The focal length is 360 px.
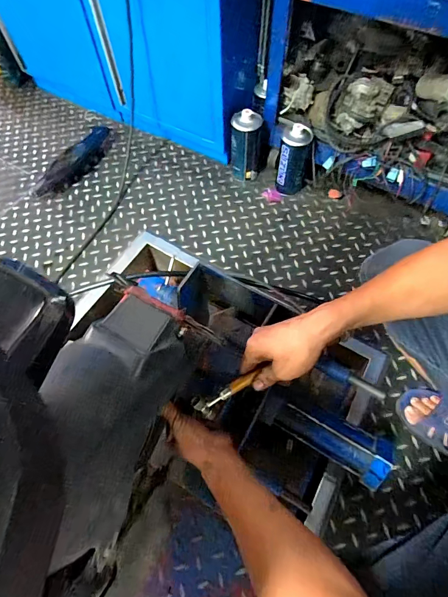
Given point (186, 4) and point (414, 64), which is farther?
point (414, 64)

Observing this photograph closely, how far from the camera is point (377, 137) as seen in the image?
0.90 meters

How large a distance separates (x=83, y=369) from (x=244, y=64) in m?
0.94

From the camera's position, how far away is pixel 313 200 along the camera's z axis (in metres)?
1.07

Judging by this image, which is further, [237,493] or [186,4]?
[186,4]

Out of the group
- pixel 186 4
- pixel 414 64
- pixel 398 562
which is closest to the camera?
pixel 398 562

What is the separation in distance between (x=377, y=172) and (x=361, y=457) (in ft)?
2.21

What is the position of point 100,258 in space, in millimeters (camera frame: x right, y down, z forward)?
(-339, -116, 996)

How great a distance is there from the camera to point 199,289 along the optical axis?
0.80 m

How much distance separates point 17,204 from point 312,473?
1073 millimetres

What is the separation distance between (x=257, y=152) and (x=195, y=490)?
2.869ft

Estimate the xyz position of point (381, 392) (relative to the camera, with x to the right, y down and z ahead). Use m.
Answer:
(0.237, 0.139, 0.551)

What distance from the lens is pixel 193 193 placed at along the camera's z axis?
109.0 centimetres

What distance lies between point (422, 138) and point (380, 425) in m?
0.69

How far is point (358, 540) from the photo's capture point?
697 millimetres

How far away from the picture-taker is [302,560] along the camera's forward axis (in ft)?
1.28

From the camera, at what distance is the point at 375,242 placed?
0.99 meters

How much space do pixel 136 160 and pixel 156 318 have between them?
885mm

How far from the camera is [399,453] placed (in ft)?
2.46

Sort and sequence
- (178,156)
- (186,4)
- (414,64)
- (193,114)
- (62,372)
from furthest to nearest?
(178,156) > (193,114) > (414,64) > (186,4) > (62,372)

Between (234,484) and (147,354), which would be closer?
(147,354)

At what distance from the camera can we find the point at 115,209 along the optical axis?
1.07 metres

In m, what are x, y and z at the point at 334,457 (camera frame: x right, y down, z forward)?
(0.187, 0.264, 0.626)
